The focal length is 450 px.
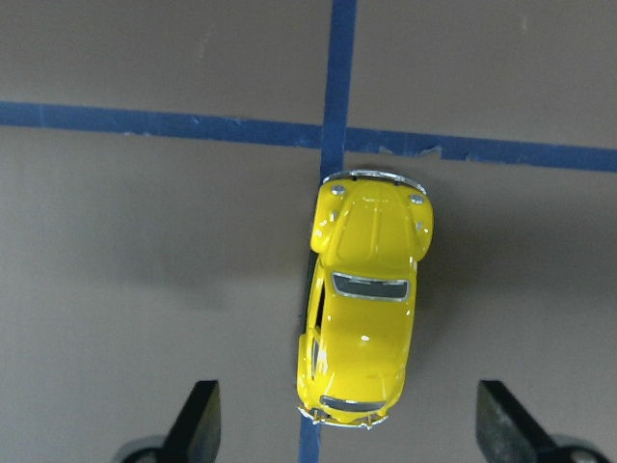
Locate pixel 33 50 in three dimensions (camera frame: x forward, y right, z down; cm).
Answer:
(18.2, -11.5, -7.4)

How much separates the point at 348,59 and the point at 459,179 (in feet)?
0.23

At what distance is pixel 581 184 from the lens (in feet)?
0.65

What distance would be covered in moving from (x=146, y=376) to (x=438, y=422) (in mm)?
144

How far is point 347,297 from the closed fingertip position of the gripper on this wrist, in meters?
0.03

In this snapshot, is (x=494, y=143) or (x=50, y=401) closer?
(x=494, y=143)

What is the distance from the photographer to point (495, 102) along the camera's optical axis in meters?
0.19

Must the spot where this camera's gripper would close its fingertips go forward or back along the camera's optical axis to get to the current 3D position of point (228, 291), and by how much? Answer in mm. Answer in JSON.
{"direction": "forward", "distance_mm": 44}

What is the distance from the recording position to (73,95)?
18.6 centimetres

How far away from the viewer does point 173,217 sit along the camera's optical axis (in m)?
0.20

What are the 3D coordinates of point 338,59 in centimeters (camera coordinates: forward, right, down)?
(18.5, 1.1, -7.1)

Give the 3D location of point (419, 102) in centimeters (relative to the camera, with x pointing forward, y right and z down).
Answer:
(18.9, 4.5, -5.4)

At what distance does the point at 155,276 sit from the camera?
0.664 ft

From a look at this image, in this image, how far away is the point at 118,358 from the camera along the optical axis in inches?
8.27

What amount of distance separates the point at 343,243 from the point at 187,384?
0.11m

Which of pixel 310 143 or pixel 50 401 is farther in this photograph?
pixel 50 401

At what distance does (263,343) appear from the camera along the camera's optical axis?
0.21m

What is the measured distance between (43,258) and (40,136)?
54 mm

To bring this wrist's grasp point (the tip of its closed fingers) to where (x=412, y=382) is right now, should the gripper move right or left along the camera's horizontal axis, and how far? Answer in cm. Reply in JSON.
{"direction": "right", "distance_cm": 3.6}

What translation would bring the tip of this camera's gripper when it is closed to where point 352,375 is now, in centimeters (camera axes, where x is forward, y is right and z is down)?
(0.6, 0.3, -0.4)

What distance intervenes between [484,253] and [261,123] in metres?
0.12

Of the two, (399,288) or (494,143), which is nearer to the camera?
(399,288)

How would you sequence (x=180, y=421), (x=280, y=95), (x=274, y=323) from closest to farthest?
(x=180, y=421)
(x=280, y=95)
(x=274, y=323)

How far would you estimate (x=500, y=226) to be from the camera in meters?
0.20

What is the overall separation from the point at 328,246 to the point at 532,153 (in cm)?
10.2

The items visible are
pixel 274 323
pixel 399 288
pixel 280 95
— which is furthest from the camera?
pixel 274 323

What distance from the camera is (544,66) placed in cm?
18.8
